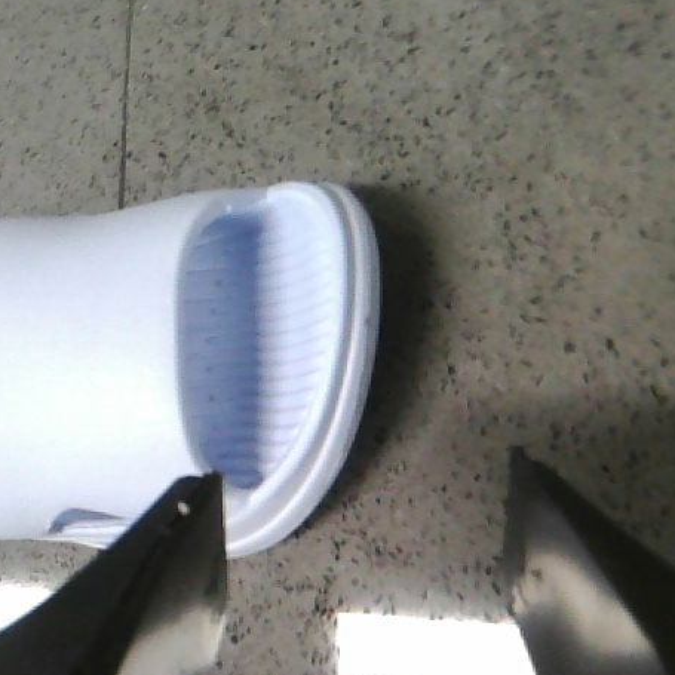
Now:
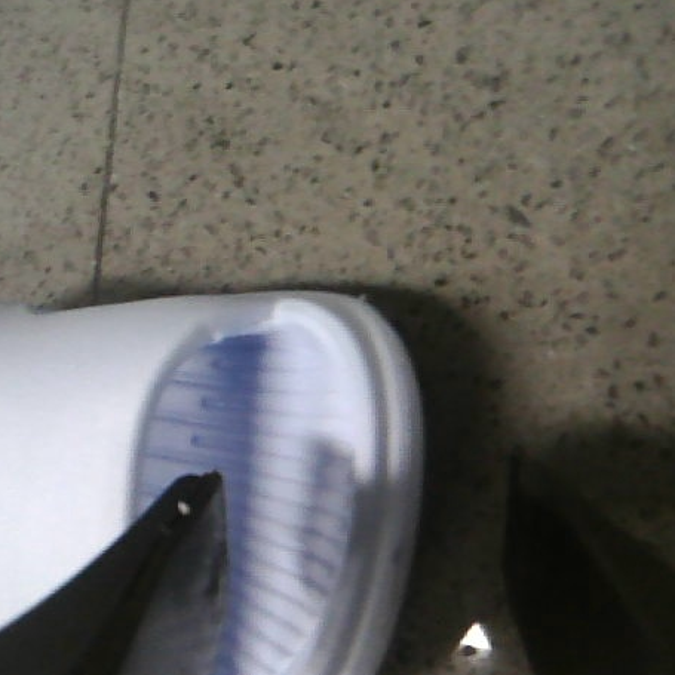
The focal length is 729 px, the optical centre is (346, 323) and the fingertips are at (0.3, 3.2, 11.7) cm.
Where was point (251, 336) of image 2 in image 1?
[252, 212]
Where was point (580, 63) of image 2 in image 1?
[465, 16]
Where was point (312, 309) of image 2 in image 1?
[295, 185]
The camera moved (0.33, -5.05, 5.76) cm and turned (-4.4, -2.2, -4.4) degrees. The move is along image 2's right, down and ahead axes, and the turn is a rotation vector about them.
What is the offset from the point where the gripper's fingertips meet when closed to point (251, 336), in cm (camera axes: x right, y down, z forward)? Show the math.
Match in image 1: (252, 212)
Lens distortion: small
Without the rotation = (252, 212) rotated by (4.4, 2.2, 4.4) degrees = (290, 149)
Disparity in y = 149 - 336 = -187 px
Pixels from centre = 149 - 323 = -174 px
Depth = (focal length * move down - pixels from centre * move ahead) / disparity = (729 * (-5.05) - (-174) * 5.76) / (-187) = (-3681.45 - (-1002.24)) / (-187) = -2679.21 / (-187) = 14.3 cm
Right of the camera = (x - centre x) * depth / focal length = (251 - 346) * 14.3 / 729 = -1.9 cm
Down from the camera = (y - centre y) * depth / focal length = (336 - 323) * 14.3 / 729 = 0.3 cm
From the fingertips = (right, down, depth) - fingertips = (-1.9, 0.3, 14.3) - (0.3, 3.2, 11.7) = (-2.2, -2.9, 2.6) cm
Is that point where the fingertips would close? no
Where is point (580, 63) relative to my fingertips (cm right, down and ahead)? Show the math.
Match in image 1: (465, 16)
Lens distortion: small
Without the rotation = (465, 16) rotated by (4.4, 2.2, 4.4) degrees = (525, -43)
Disparity in y = -43 - 63 = -106 px
Pixels from centre = -43 - 323 = -366 px
Depth = (focal length * move down - pixels from centre * move ahead) / disparity = (729 * (-5.05) - (-366) * 5.76) / (-106) = (-3681.45 - (-2108.16)) / (-106) = -1573.29 / (-106) = 14.8 cm
Right of the camera = (x - centre x) * depth / focal length = (580 - 346) * 14.8 / 729 = 4.8 cm
Down from the camera = (y - centre y) * depth / focal length = (63 - 323) * 14.8 / 729 = -5.3 cm
From the fingertips = (right, down, depth) - fingertips = (4.8, -5.3, 14.8) - (0.3, 3.2, 11.7) = (4.5, -8.5, 3.1) cm
Is that point where the fingertips would close? no
